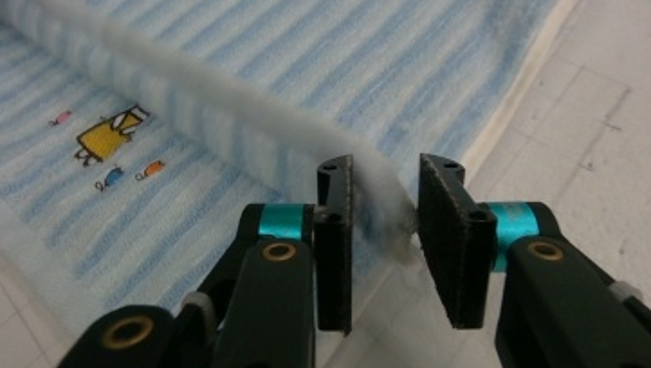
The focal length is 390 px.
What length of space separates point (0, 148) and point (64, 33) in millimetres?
60

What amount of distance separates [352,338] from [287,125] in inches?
2.66

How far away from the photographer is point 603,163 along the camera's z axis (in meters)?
0.138

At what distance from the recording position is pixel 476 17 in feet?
0.601

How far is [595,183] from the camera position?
0.440 ft

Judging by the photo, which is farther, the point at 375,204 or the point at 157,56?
the point at 157,56

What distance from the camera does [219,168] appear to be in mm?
142

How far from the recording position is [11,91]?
0.636 feet

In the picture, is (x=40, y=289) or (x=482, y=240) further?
(x=40, y=289)

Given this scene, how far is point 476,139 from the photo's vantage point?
149 mm

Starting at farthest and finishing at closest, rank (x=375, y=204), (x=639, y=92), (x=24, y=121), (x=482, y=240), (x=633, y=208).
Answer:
(x=24, y=121)
(x=639, y=92)
(x=633, y=208)
(x=375, y=204)
(x=482, y=240)

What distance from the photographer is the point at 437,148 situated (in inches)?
5.80

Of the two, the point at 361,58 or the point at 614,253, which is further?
the point at 361,58

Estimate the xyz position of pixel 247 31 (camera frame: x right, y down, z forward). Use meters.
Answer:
(-0.039, -0.077, 0.196)

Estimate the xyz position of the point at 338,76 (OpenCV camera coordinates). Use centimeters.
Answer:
(0.6, -4.8, 17.4)

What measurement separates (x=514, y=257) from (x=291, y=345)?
4.1 centimetres

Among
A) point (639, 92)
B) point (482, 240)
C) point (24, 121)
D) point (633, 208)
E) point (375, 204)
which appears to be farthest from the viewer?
point (24, 121)

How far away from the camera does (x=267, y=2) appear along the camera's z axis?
20.7 centimetres

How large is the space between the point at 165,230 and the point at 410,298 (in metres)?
0.085

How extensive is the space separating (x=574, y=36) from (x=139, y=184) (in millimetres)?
198

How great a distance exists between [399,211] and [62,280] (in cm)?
12.0

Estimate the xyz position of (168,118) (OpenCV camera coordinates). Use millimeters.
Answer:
(-63, -27, 160)

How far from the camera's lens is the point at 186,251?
130mm
